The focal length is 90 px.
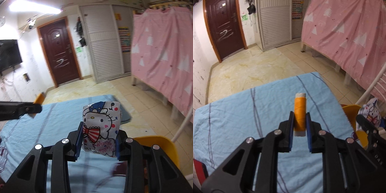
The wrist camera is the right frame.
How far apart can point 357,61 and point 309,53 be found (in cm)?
109.5

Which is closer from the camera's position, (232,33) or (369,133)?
(369,133)

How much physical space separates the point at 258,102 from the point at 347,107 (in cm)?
38.3

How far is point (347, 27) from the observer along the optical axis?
775 mm

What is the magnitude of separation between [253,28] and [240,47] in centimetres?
64.6

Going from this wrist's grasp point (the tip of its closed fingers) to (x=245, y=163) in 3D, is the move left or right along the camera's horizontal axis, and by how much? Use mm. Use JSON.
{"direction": "left", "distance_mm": 46}

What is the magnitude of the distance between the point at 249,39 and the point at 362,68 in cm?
261.0

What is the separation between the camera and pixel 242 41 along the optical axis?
1910mm

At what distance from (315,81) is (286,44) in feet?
7.03

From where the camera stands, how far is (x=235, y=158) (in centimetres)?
5.0

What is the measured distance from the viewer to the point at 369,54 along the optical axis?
0.70 meters

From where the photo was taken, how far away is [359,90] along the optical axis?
3.873 ft

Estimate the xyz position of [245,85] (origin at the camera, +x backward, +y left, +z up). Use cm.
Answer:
(-135.5, 71.0, 16.9)

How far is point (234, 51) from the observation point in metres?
1.96

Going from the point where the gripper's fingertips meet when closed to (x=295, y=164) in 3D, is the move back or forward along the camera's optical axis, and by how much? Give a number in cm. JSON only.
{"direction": "forward", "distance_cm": 3.7}

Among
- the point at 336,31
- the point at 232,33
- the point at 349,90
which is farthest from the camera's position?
the point at 232,33

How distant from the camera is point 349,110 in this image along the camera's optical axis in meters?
0.39

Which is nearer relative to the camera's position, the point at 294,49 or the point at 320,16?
the point at 320,16

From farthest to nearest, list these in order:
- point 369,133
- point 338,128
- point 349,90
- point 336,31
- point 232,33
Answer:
point 232,33 → point 349,90 → point 336,31 → point 338,128 → point 369,133

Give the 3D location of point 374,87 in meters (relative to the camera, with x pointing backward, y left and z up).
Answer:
(-0.382, -0.524, 0.053)

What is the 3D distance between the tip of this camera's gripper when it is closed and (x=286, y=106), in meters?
0.13

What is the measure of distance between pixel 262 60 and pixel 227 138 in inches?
69.68

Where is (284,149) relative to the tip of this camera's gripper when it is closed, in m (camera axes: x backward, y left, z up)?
(0.063, 0.019, -0.014)

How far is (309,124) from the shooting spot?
0.300ft

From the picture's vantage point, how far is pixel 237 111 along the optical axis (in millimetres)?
253

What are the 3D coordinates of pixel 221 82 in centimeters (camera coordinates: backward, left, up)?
(-143.9, 136.2, 25.7)

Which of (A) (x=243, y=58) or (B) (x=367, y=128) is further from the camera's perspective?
(A) (x=243, y=58)
